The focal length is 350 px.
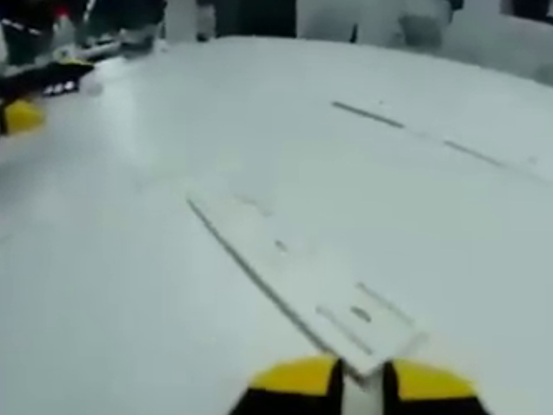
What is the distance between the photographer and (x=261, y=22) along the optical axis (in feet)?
14.457

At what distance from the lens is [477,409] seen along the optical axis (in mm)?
67

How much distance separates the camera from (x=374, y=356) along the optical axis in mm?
119

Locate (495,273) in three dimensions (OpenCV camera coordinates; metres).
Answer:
(0.108, 0.035, 0.148)

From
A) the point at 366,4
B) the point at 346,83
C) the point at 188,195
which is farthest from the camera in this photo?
the point at 366,4

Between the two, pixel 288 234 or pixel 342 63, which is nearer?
pixel 288 234

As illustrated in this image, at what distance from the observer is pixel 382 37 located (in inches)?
103.31

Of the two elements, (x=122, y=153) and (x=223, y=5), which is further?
(x=223, y=5)

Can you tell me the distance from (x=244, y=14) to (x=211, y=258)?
5197 millimetres

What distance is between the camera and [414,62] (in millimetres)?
686

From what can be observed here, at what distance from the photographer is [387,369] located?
3.87 inches

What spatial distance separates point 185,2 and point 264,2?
4.412ft

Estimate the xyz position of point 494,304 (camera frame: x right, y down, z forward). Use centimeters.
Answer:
(9.7, 4.6, 13.2)

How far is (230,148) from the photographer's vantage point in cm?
31.3

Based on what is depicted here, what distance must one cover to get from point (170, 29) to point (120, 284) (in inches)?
220.62

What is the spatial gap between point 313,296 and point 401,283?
0.138 feet

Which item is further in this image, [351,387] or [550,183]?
[550,183]

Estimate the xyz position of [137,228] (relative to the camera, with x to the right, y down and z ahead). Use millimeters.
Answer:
(-92, 14, 215)

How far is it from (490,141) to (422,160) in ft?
0.320

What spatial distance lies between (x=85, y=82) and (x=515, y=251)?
0.869 metres

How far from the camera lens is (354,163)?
0.266 meters

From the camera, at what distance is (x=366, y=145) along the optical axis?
0.964ft

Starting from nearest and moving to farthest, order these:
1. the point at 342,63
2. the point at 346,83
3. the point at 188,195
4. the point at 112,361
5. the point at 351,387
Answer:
the point at 351,387 → the point at 112,361 → the point at 188,195 → the point at 346,83 → the point at 342,63
